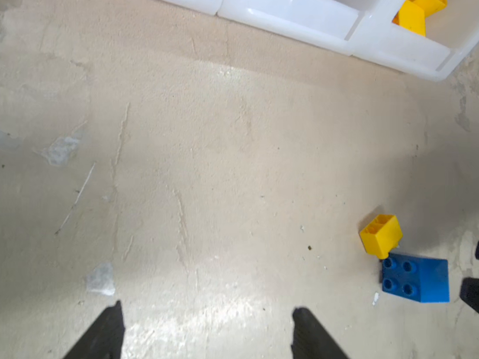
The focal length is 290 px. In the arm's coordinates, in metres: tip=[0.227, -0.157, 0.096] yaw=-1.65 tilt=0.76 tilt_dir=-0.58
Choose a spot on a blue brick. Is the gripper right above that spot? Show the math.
Blue brick: at (415, 279)
Where the gripper would land: (144, 279)
Offset right in the image ≈ 0.209 m
Offset up in the image ≈ -0.013 m
Image right, in the arm's axes = (cos(yaw), sin(yaw)) = (cos(-1.65), sin(-1.65)) = (-0.079, -0.997)
Image up, in the arm's axes = (-sin(yaw), cos(yaw)) = (0.997, -0.079)
Move = offset right * image right + offset up * image up = 0.209 * (-0.079, -0.997) + (-0.013) * (0.997, -0.079) = (-0.029, -0.207) m
Goal = tip + move = (0.227, -0.157) + (-0.029, -0.207) = (0.198, -0.364) m
Distance to move = sqrt((-0.029)^2 + (-0.207)^2) = 0.209 m
Lined up (within 0.02 m)? 0.209 >= 0.02, so no
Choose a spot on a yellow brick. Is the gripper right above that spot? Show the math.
Yellow brick: at (381, 234)
Where the gripper would land: (144, 279)
Offset right in the image ≈ 0.190 m
Offset up in the image ≈ 0.020 m
Image right, in the arm's axes = (cos(yaw), sin(yaw)) = (cos(-1.65), sin(-1.65)) = (-0.079, -0.997)
Image up, in the arm's axes = (-sin(yaw), cos(yaw)) = (0.997, -0.079)
Move = offset right * image right + offset up * image up = 0.190 * (-0.079, -0.997) + 0.020 * (0.997, -0.079) = (0.005, -0.191) m
Goal = tip + move = (0.227, -0.157) + (0.005, -0.191) = (0.232, -0.348) m
Distance to move = sqrt(0.005^2 + (-0.191)^2) = 0.191 m
Lined up (within 0.02 m)? 0.191 >= 0.02, so no
